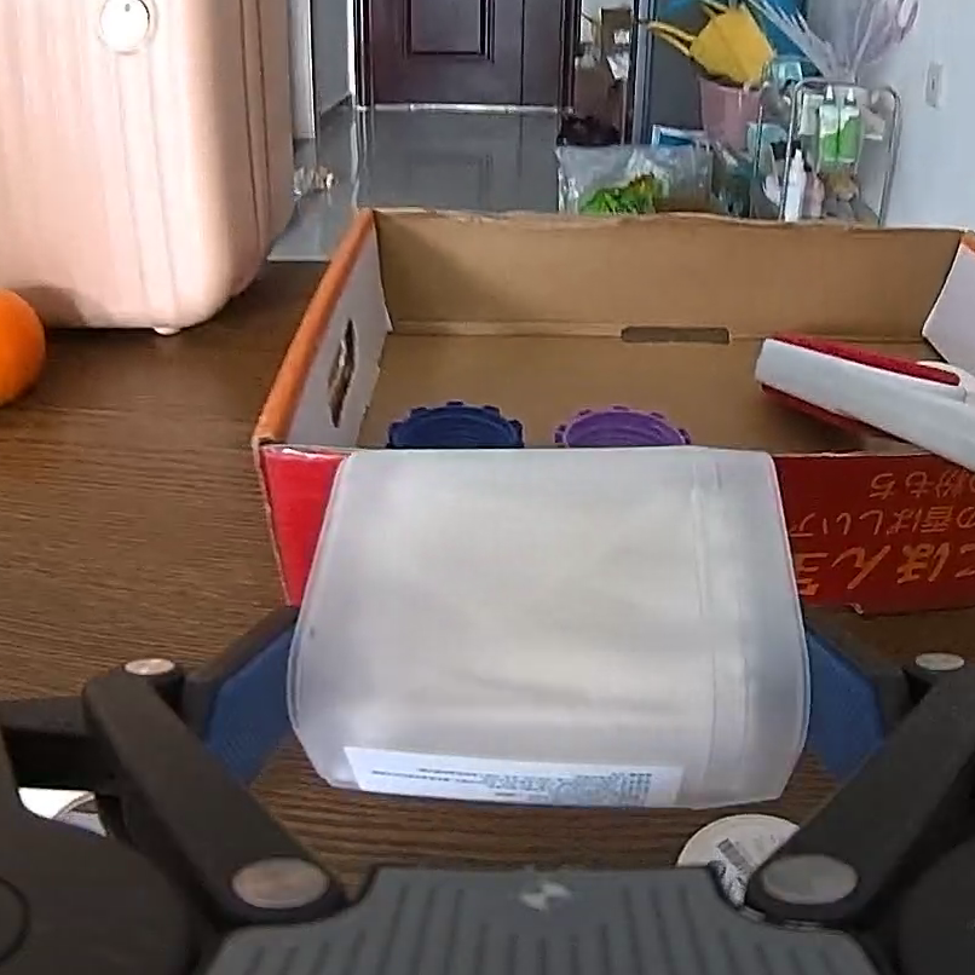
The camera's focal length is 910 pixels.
Between the cardboard box @ (542, 319) and the frosted plastic container, the nearer to the camera turns out to be the frosted plastic container.
Measured across, the frosted plastic container comes to 77 mm.
